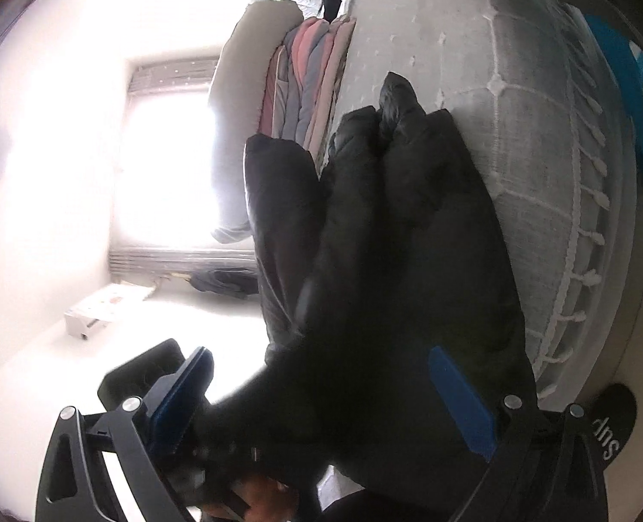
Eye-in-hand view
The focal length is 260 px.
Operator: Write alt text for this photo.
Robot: A gripper with black and blue jaws at a dark padded garment beside a bed in a sunlit room.
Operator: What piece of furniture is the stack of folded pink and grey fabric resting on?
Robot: The bed
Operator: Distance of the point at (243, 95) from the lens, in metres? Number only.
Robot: 0.68
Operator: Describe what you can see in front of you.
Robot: You are in a bright room with white walls and a window with light pouring in. A dark, puffy garment is bunched up between your gripper's jaws, in front of a bed with a grey tasselled cover and some folded fabric on it. The view is turned on its side, and a small white box-like object sits near the window.
